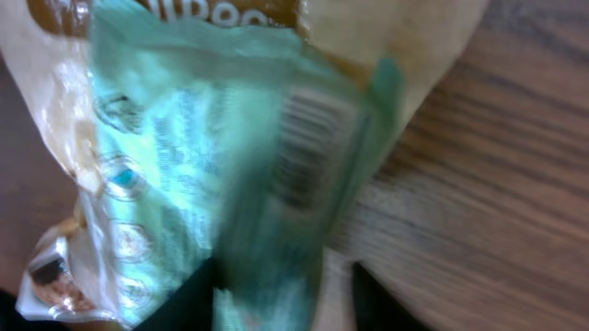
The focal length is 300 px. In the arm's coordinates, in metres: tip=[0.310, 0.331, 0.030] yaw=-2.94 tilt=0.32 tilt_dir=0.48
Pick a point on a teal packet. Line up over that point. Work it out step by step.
Teal packet: pixel (246, 138)
Going straight down, the gripper lands at: (291, 273)
Error right in the image ≈ -0.008 m
Error up in the image ≈ 0.049 m
Image right, in the arm's axes = (cos(yaw), sin(yaw)) = (cos(-2.94), sin(-2.94)) = (-0.980, -0.200)
Image up, in the arm's axes = (-sin(yaw), cos(yaw)) = (0.200, -0.980)
Move = error right × image right + error up × image up = -0.008 × (-0.980, -0.200) + 0.049 × (0.200, -0.980) = (0.018, -0.046) m
Target = tip + move = (0.310, 0.331) + (0.018, -0.046) = (0.328, 0.285) m
Distance to move = √(0.018² + (-0.046)²) = 0.049 m
Already lined up (within 0.02 m)? 0.049 ≥ 0.02, so no
